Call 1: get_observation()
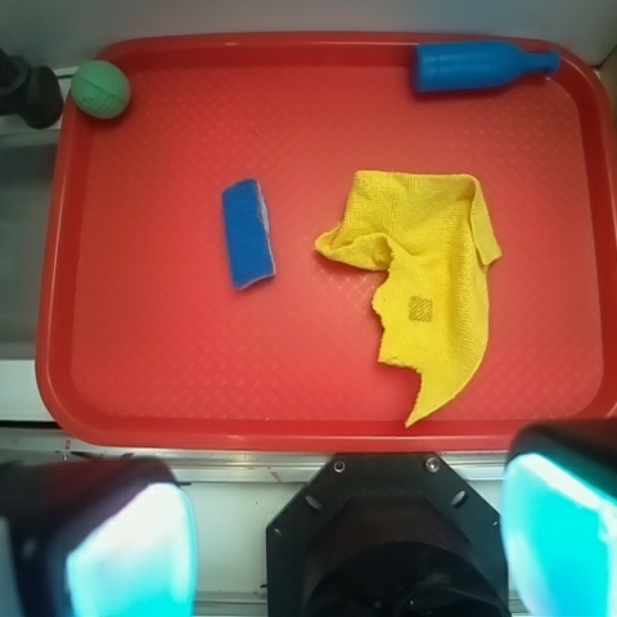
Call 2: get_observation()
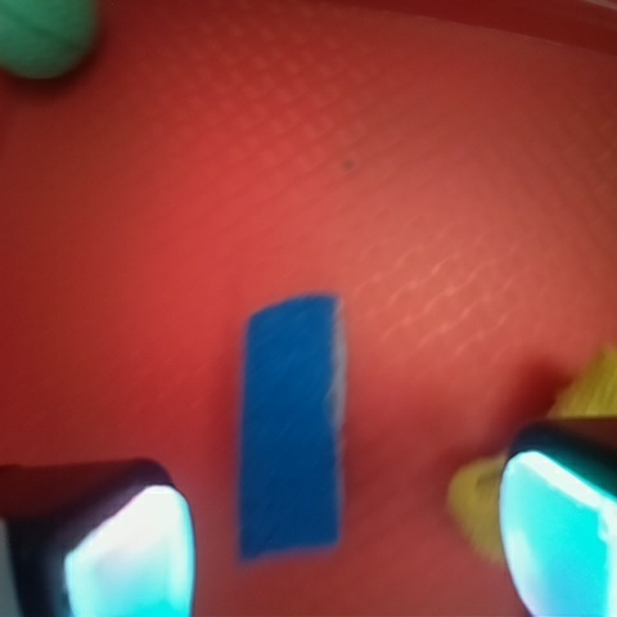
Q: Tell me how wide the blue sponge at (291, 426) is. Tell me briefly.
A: The blue sponge at (291, 426) has a width of 1.1 in.
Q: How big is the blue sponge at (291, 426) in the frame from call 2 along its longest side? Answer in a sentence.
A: Lengthwise, the blue sponge at (291, 426) in the frame from call 2 comes in at around 2.7 in.
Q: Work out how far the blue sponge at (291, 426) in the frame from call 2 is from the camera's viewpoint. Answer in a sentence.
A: The camera depth at the blue sponge at (291, 426) in the frame from call 2 is 4.4 in.
